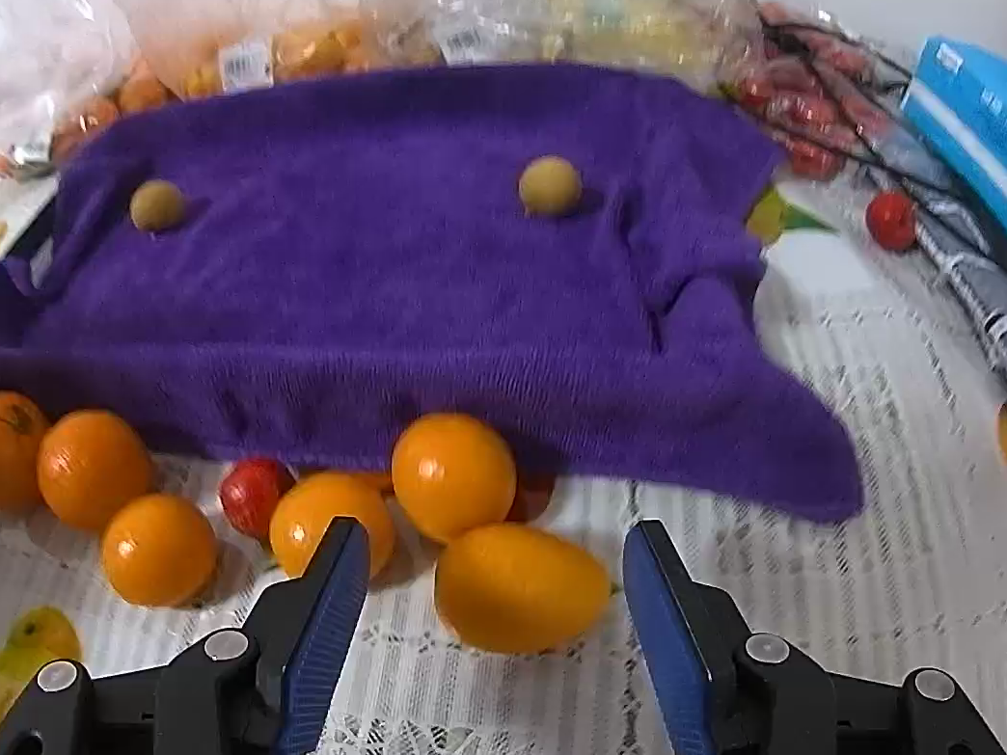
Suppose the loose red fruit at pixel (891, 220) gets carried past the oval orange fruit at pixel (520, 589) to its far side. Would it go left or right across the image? left
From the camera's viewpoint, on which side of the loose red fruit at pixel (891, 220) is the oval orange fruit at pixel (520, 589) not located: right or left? right
